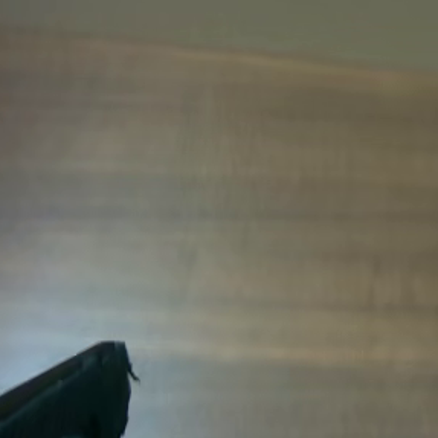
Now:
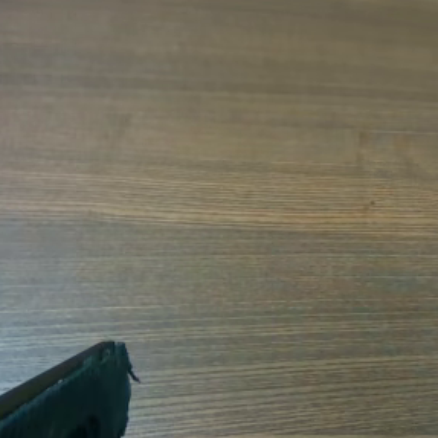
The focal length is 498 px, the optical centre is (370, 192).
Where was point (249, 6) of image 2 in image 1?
[290, 110]
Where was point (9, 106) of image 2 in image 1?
[107, 242]
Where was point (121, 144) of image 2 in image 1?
[189, 281]
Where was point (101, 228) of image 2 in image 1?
[179, 365]
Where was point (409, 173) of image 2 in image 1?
[410, 306]
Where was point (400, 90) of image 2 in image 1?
[413, 210]
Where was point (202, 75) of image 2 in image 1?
[250, 201]
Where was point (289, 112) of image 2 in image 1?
[318, 240]
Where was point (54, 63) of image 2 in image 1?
[135, 193]
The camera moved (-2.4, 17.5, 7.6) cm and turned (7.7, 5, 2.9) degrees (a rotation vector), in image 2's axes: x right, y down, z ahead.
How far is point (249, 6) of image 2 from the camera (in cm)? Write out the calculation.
In image 1: (290, 110)
Lens distortion: small
Corrected for the turn = (290, 110) rotated by (-7.7, -5, -2.9) degrees = (244, 182)
Parallax in y = 182 - 6 = 176 px
Pixels from centre = 182 - 192 = -10 px
Depth = (focal length · move down - pixels from centre · move ahead) / parallax = (498 · 17.5 - (-10) · 7.6) / 176 = (8715 - (-76)) / 176 = 8791 / 176 = 49.9 cm
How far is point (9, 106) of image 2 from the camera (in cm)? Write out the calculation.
In image 1: (107, 242)
Lens distortion: too large to triangulate
Depth by eye ≈ 33.5 cm
